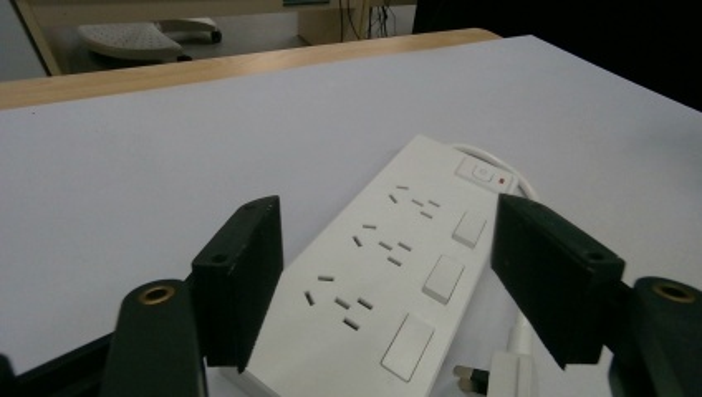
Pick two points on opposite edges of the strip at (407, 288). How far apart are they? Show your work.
True size: about 8.3 cm
Edges: (311, 246), (462, 313)
Apparent size = sqrt((462 - 311)^2 + (313 - 246)^2) = 165 px
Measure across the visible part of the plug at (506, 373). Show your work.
True size: about 3.3 cm
Edges: (456, 373), (535, 373)
Apparent size = 535 - 456 = 79 px
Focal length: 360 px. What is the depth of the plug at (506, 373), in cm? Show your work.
Distance = focal length * true size / apparent size = 360 * 3.3 / 79 = 15.0 cm
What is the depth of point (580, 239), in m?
0.078
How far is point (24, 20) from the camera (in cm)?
101.5
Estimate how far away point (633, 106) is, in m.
0.440
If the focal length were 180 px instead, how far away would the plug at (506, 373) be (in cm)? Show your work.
Distance = focal length * true size / apparent size = 180 * 3.3 / 79 = 7.5 cm
